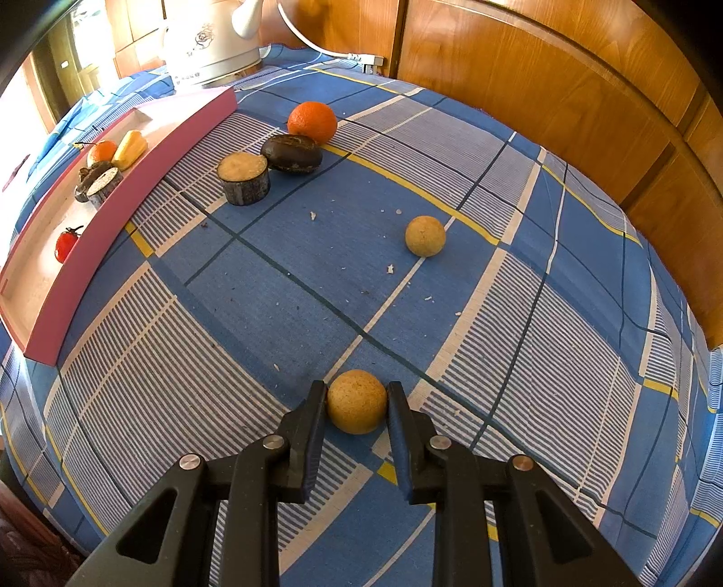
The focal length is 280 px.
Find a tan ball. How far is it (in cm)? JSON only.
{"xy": [357, 400], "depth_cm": 10.6}
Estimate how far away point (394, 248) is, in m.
0.160
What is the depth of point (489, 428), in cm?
12.1
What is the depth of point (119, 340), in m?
0.119
